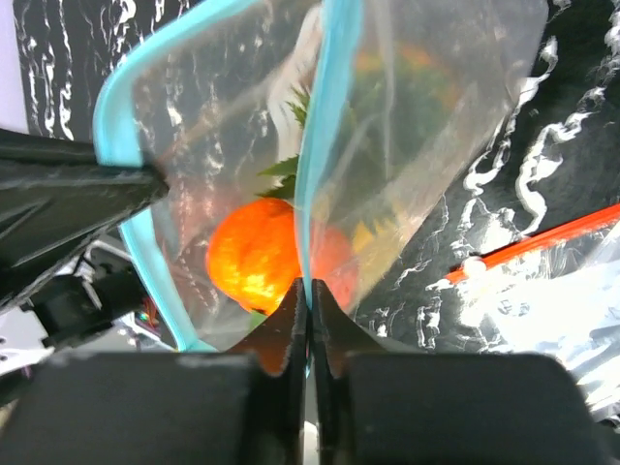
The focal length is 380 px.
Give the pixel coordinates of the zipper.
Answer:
[319,145]

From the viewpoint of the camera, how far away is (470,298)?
0.347 m

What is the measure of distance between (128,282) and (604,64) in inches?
22.40

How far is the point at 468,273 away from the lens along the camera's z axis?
339 mm

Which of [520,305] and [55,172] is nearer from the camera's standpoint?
[55,172]

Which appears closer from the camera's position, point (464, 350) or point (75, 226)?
point (75, 226)

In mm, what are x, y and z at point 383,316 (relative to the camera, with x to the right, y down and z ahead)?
(72, 82, 393)

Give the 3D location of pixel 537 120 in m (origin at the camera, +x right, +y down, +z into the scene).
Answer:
(0.171, -0.089, 0.288)

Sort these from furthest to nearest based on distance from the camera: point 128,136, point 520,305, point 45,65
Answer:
point 45,65 → point 520,305 → point 128,136

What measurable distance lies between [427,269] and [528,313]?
0.092 metres

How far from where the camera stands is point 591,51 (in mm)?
263

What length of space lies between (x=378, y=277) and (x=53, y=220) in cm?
30.3

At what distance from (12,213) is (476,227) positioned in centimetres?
31.6

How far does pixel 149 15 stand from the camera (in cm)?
43.0

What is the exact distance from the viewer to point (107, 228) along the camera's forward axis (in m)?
0.141

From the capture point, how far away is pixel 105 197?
0.129 metres

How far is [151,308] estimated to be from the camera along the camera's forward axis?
55.9cm

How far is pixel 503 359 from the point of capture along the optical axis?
3.4 cm
